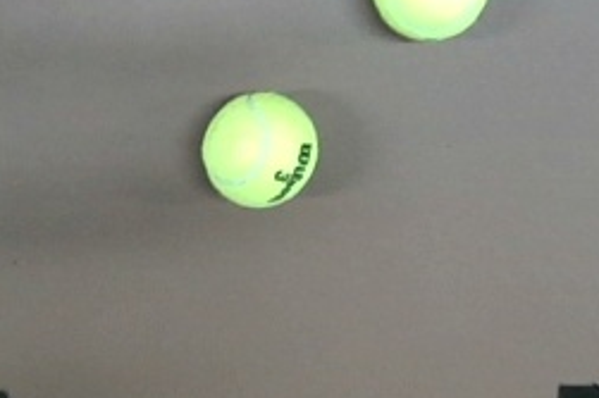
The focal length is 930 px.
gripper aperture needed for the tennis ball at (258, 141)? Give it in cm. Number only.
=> 6.6
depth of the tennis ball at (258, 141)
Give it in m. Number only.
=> 0.523
